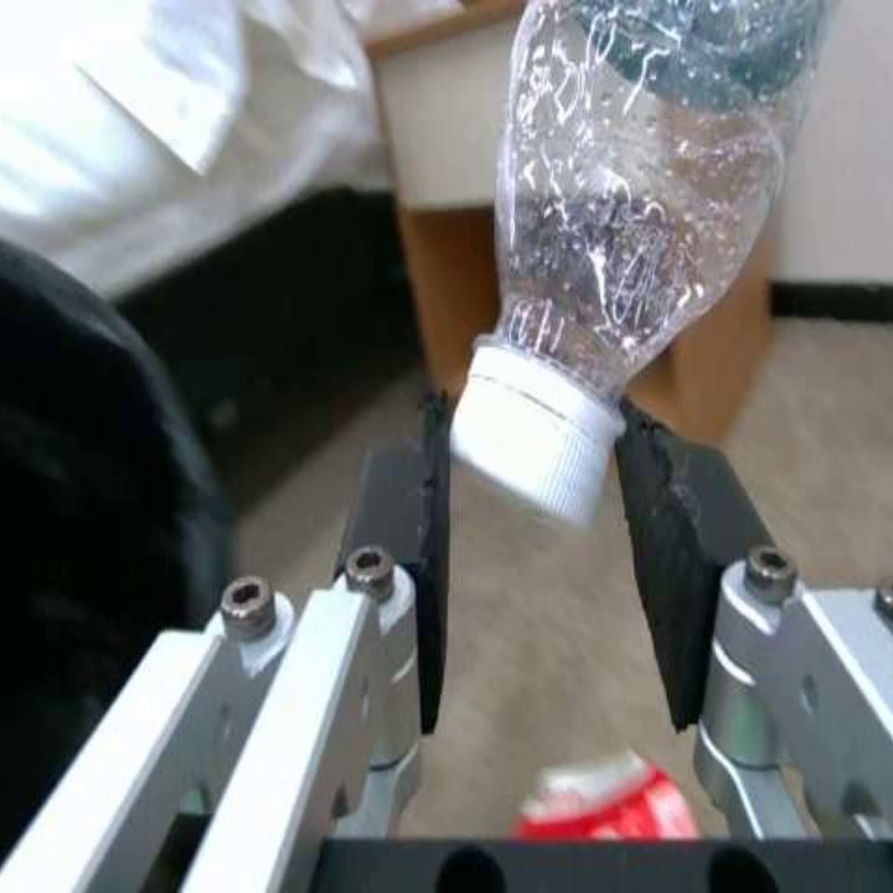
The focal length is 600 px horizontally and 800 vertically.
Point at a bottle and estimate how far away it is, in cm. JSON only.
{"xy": [657, 109], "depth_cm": 11.2}
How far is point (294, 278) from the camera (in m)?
0.803
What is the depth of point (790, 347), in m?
0.899
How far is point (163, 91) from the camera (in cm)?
56.8
